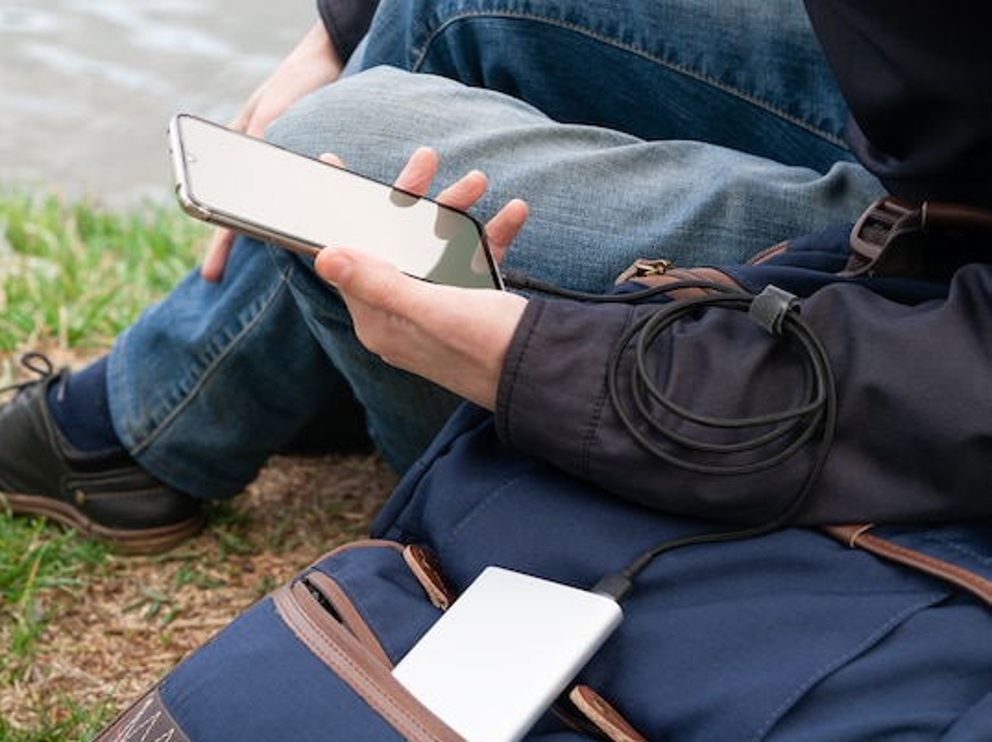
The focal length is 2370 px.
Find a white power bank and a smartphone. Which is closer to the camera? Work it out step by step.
White power bank: pixel (505, 656), depth ≈ 103.9 cm
Smartphone: pixel (320, 207), depth ≈ 116.9 cm
Compare the depths: 103.9 < 116.9
Closer: white power bank
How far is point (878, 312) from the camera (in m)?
1.060
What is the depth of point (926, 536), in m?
1.041
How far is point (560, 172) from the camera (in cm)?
122.3
